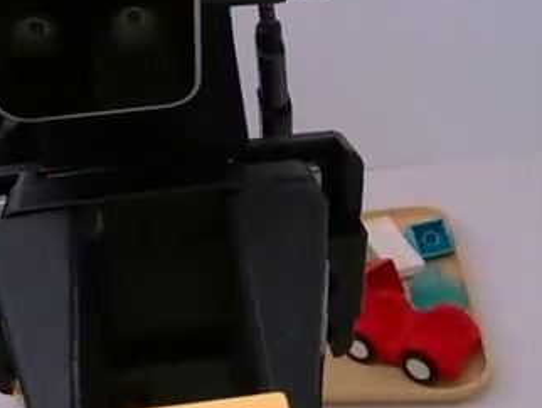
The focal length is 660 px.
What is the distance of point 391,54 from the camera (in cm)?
77.1

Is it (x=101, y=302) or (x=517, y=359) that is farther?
(x=517, y=359)

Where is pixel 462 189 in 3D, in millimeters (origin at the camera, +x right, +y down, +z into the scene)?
(203, -15, 752)

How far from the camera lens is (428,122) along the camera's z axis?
31.67 inches

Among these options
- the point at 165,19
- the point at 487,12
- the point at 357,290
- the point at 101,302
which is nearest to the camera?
the point at 165,19

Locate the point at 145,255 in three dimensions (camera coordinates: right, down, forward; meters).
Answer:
(-0.029, 0.012, 0.152)

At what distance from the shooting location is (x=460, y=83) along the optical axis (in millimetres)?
782

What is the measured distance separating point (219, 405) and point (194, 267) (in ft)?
0.223

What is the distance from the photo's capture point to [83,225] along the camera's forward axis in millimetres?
141

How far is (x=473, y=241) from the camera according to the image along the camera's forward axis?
655mm

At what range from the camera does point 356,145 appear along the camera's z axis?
823mm

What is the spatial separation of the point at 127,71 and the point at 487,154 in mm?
743

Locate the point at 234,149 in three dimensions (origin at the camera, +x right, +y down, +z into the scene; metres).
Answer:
(-0.009, -0.014, 0.164)

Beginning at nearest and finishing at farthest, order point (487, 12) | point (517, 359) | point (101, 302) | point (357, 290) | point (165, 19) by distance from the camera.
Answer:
1. point (165, 19)
2. point (101, 302)
3. point (357, 290)
4. point (517, 359)
5. point (487, 12)

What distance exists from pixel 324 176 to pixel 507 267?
18.92 inches

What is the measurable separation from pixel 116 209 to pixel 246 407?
0.223 feet

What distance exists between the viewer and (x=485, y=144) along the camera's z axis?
81.3 centimetres

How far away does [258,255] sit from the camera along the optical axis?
0.134 metres

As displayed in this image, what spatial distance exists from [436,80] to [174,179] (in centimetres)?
67.6

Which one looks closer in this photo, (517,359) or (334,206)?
(334,206)

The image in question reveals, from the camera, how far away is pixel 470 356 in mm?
492
